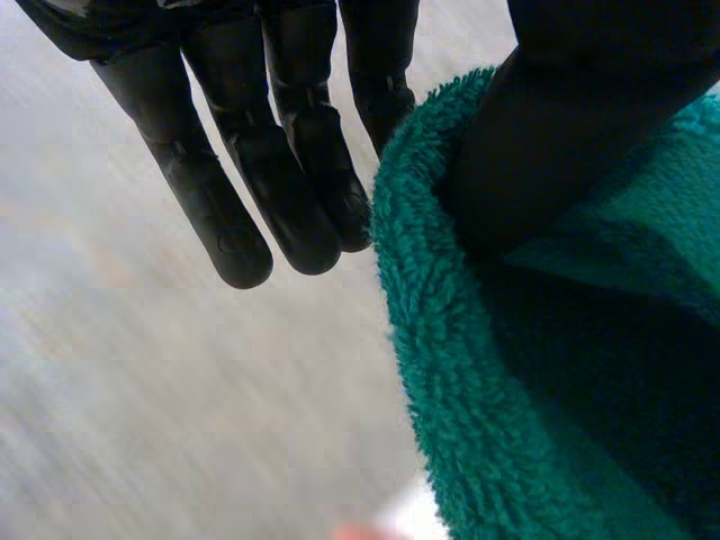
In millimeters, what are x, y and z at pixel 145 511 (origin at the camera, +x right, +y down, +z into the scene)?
(-243, 268, 493)

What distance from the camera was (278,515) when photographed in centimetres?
51.7

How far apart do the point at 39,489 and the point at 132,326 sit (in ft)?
0.65

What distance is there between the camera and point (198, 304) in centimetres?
52.3

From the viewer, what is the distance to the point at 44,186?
505 millimetres

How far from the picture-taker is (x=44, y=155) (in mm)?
508

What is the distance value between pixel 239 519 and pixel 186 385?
16.7 centimetres

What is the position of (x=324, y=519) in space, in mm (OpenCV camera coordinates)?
(-44, 294, 526)

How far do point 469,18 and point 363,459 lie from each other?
0.61 meters

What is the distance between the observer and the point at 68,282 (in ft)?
1.64

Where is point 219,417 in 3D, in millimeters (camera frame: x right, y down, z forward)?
(-166, 169, 516)

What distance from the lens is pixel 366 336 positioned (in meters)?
0.56

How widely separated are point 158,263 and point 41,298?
0.13 meters

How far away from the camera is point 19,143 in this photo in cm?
50.4

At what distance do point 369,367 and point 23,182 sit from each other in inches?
18.04

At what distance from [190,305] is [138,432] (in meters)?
0.15

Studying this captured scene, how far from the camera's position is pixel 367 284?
56.1 cm

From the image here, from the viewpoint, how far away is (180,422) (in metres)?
0.51
